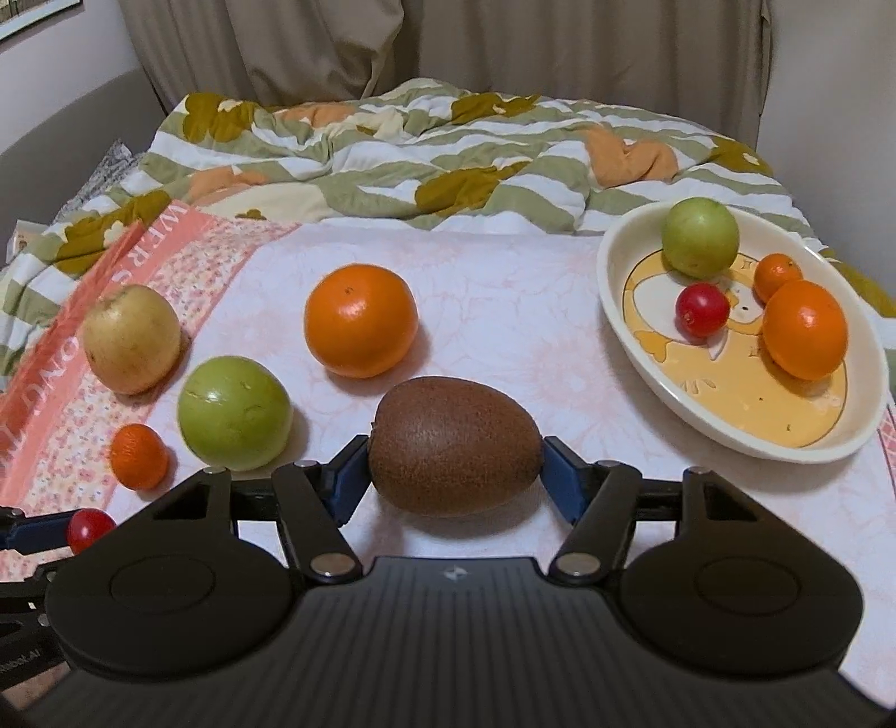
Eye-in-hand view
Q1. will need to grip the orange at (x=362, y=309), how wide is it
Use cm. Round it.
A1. approx. 6 cm

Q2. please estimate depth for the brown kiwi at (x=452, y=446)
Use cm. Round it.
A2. approx. 12 cm

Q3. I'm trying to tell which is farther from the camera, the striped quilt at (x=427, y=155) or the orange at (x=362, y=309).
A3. the striped quilt

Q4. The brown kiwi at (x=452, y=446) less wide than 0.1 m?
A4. yes

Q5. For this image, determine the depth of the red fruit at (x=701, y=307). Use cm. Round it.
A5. approx. 19 cm

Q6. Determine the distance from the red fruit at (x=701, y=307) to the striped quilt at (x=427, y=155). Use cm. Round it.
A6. approx. 73 cm

